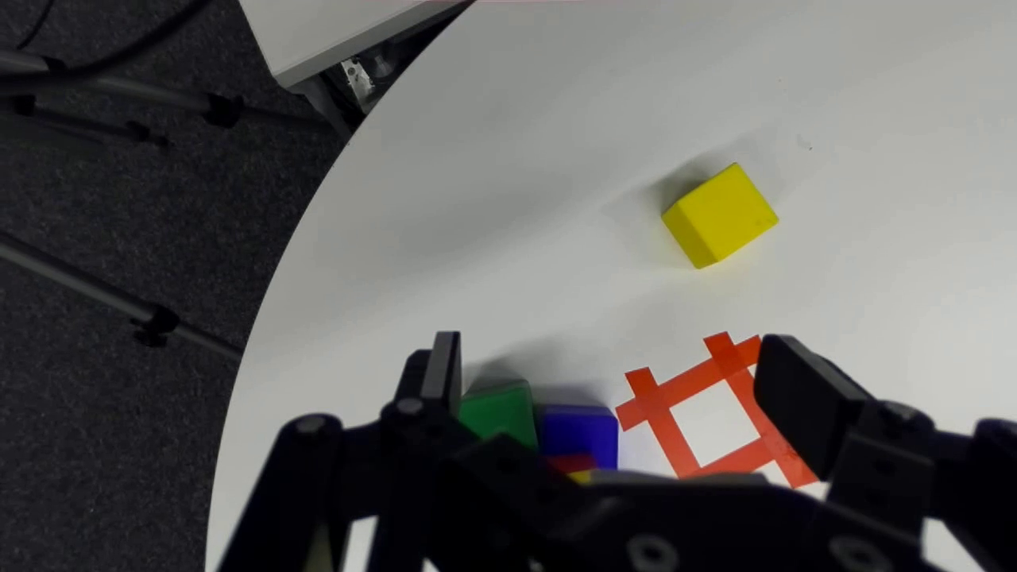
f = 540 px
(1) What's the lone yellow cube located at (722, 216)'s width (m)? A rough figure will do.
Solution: ~0.06 meters
